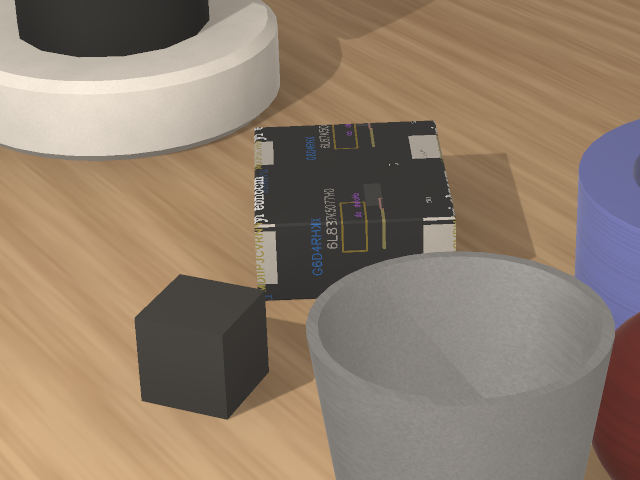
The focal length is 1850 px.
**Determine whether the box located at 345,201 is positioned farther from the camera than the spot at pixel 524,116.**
no

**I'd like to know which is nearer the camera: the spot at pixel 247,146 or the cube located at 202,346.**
That's the cube located at 202,346.

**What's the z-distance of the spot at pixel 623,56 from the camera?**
Close to 83.8 centimeters.

